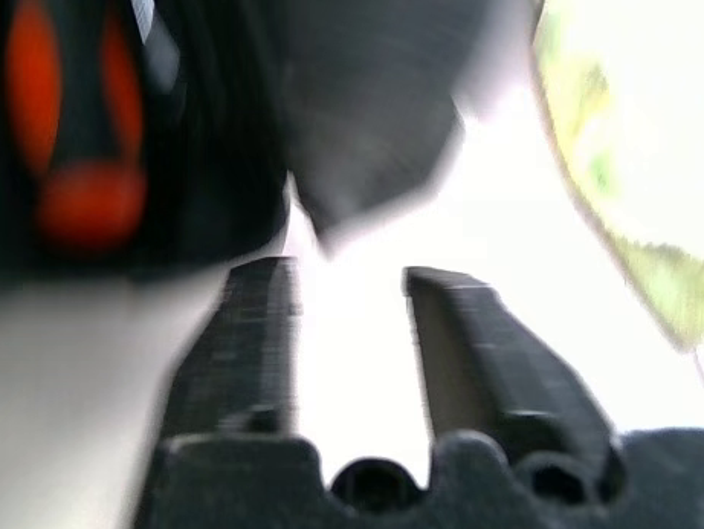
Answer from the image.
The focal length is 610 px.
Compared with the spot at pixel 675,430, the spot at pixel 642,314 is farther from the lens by 27.9 cm.
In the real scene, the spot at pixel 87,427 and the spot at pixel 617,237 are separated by 31.9 cm, point to point.
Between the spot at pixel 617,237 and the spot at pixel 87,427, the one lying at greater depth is the spot at pixel 617,237.
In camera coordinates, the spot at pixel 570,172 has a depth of 33.8 cm.
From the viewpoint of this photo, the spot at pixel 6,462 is 10.2 cm away.
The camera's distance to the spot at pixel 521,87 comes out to 34.2 cm.
